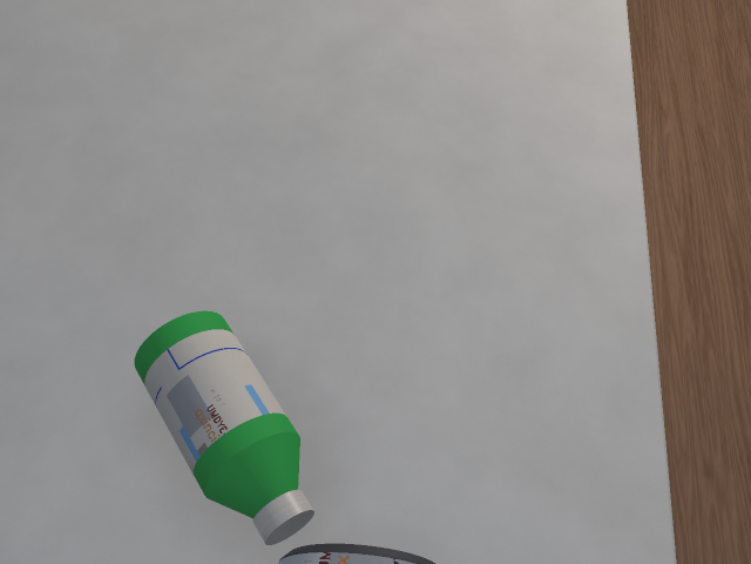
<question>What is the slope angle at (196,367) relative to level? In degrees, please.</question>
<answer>2 degrees</answer>
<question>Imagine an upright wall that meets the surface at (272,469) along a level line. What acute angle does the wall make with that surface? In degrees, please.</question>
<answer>53 degrees</answer>
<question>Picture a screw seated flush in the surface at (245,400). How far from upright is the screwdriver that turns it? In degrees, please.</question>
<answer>25 degrees</answer>
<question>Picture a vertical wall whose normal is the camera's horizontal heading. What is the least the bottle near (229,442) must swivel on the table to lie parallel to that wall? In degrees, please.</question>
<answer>56 degrees</answer>
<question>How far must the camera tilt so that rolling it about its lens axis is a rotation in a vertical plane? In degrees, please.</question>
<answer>57 degrees</answer>
